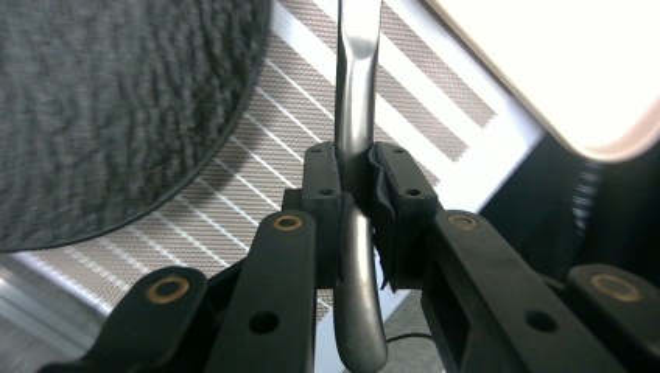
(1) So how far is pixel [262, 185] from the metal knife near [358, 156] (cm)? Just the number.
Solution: 7.6
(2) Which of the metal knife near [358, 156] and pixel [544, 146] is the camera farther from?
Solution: pixel [544, 146]
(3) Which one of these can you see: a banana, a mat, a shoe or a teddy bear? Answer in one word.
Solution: Mat
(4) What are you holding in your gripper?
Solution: A shiny metal utensil
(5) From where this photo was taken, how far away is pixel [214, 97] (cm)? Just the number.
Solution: 14.3
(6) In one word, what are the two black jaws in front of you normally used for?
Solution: Grasping
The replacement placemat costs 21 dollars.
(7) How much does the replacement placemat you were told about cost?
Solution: 21 dollars
